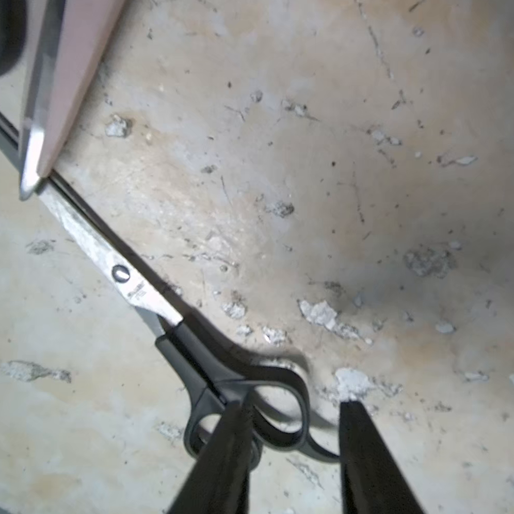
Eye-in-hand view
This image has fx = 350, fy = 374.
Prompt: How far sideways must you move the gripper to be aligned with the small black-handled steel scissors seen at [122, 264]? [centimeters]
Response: Left by 5.5 centimeters.

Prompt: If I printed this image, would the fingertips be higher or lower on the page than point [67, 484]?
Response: Higher.

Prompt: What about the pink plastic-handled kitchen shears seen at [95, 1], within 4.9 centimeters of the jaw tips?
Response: No.

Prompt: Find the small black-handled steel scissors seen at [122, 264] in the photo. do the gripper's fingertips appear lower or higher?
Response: Lower.

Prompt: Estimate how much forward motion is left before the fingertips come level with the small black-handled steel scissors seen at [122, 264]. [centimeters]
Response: Roughly 3.3 centimeters.

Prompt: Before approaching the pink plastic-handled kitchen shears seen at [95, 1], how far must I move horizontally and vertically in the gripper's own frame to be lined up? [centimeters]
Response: Left by 5.1 centimeters; up by 9.6 centimeters.

